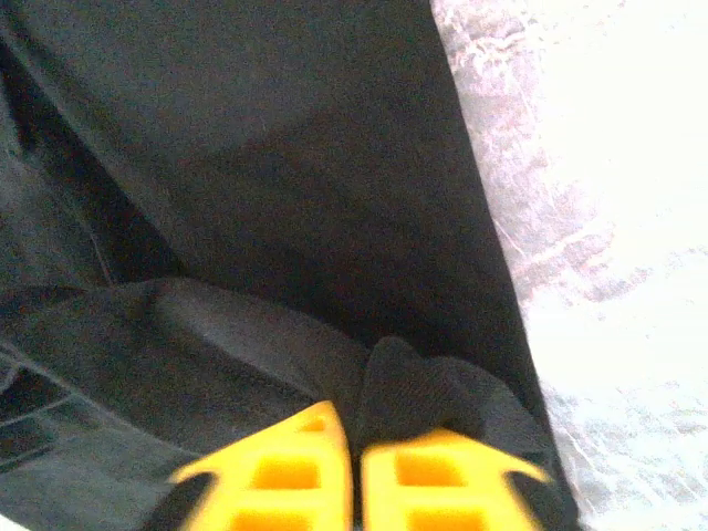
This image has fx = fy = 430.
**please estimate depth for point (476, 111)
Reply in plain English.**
It's about 12.3 cm away.

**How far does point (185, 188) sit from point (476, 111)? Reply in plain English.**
That's roughly 9.8 cm.

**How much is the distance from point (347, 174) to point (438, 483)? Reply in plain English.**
I get 9.0 cm.

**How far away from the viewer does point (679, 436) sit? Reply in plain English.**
The depth is 14.7 cm.

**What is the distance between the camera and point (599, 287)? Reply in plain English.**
Close to 13.4 cm.

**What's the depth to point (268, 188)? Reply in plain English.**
Point (268, 188) sits about 14.0 cm away.

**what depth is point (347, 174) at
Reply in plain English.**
13.3 cm or so.

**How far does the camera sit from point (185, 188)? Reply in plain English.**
It's roughly 14.8 cm from the lens.

